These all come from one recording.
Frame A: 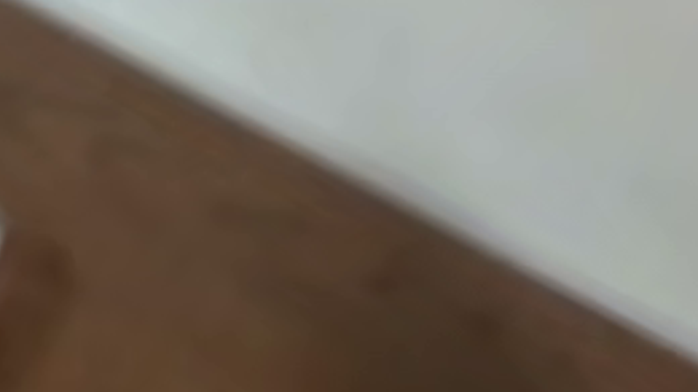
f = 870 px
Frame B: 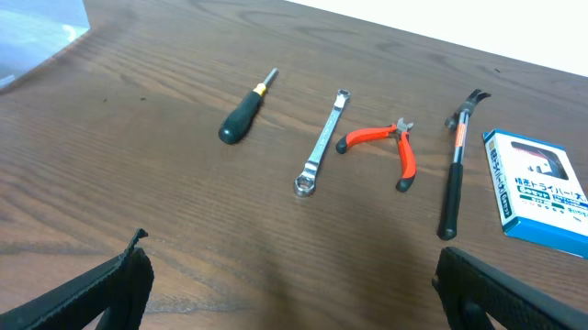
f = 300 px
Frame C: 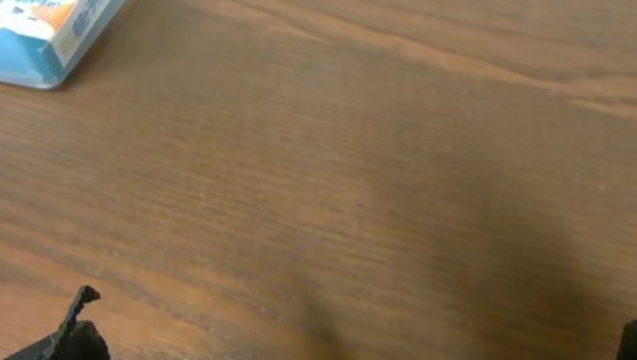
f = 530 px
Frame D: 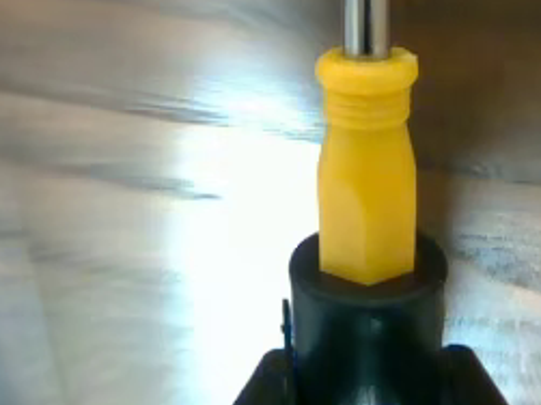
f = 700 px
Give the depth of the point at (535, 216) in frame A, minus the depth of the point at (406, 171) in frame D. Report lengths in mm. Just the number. 661
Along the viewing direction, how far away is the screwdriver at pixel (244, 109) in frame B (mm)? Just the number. 317
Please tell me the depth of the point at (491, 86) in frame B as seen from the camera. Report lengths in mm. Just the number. 450
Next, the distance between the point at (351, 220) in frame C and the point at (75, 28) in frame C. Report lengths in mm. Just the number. 177
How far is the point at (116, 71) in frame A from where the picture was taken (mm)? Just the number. 763
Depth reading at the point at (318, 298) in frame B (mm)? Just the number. 213
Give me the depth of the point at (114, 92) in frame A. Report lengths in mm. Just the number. 745
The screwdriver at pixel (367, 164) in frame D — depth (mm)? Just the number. 78
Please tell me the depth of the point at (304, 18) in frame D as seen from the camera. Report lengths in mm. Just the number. 107
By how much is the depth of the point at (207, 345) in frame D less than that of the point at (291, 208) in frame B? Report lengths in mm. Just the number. 123
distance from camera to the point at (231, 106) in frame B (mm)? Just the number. 340
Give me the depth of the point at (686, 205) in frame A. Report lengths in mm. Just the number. 685
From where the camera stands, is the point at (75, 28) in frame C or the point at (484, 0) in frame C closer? point at (75, 28) in frame C
